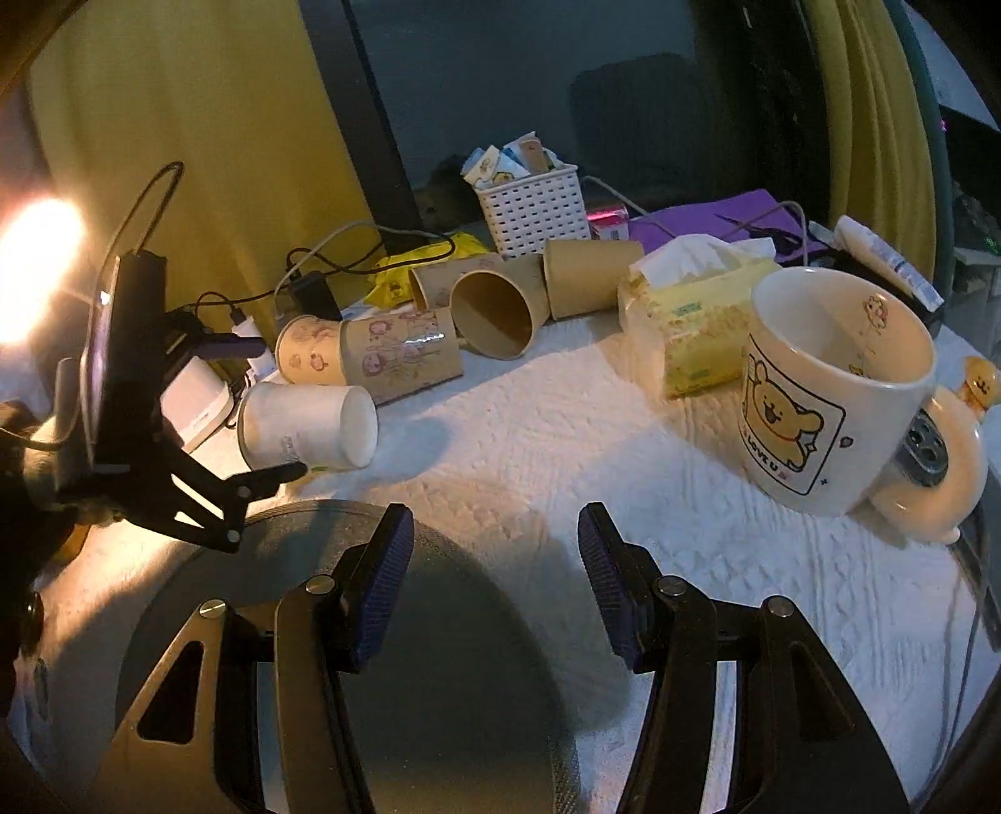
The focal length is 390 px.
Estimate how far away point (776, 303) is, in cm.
13.5
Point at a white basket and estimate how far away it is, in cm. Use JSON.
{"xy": [533, 210], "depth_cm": 33.1}
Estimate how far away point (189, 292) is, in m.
0.337
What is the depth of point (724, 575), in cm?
12.9
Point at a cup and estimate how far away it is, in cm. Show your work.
Pixel: (498, 309)
Opposite edges: (492, 271), (515, 357)
Span in the image = √((515 - 492)² + (357 - 271)²) = 89 px
Real span ≈ 6.9 cm
Distance = focal length × real span / span in the image = 390 × 6.9 / 89 = 30.2 cm
